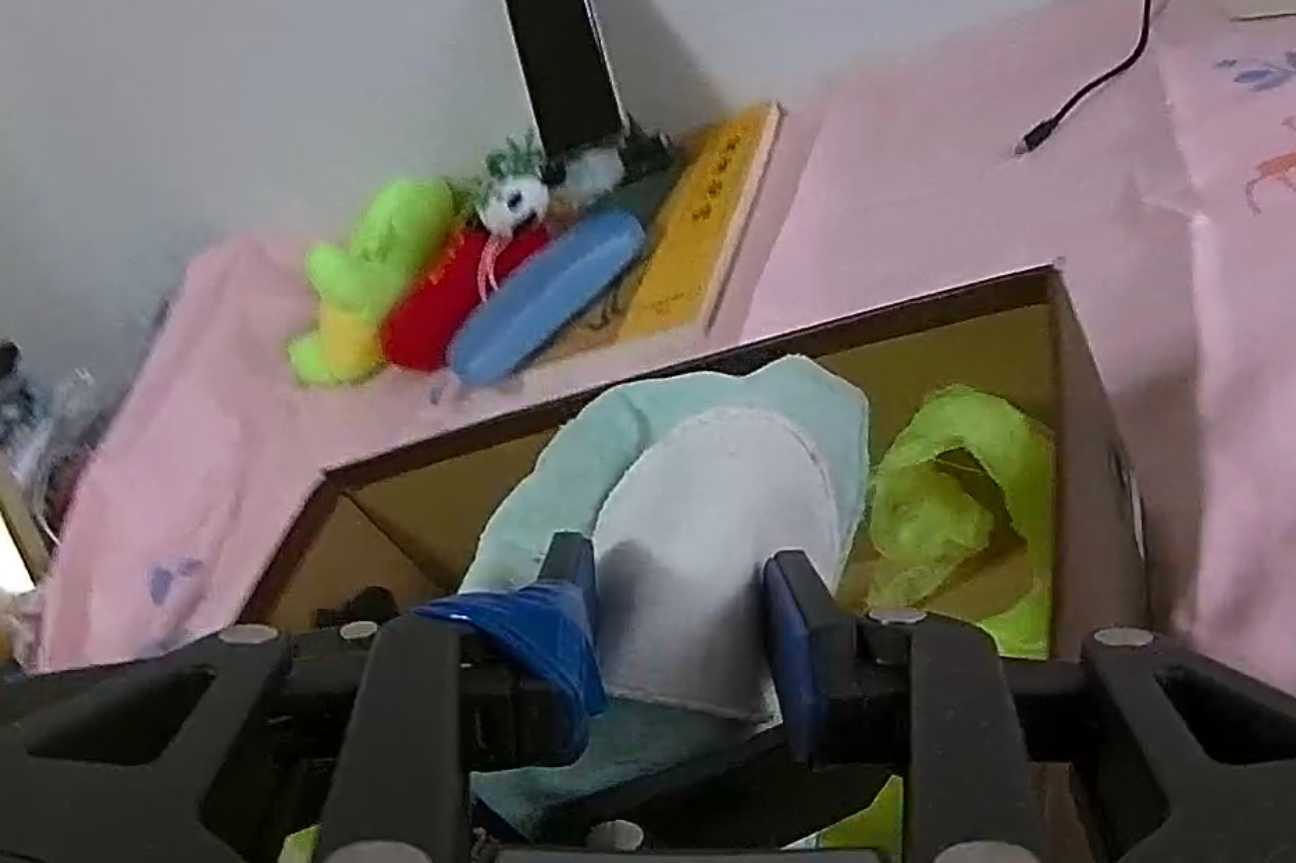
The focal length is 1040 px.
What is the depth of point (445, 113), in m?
0.83
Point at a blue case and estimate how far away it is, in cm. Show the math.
Pixel: (581, 264)
Endpoints: (455, 374), (633, 215)
Size in pixels = sqrt((633 - 455)^2 + (374 - 215)^2) = 239 px
Real size: about 15.3 cm
Distance from the camera = focal length * real size / size in pixels = 1040 * 15.3 / 239 = 66.6 cm
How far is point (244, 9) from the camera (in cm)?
80.5
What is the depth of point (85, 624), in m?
0.72
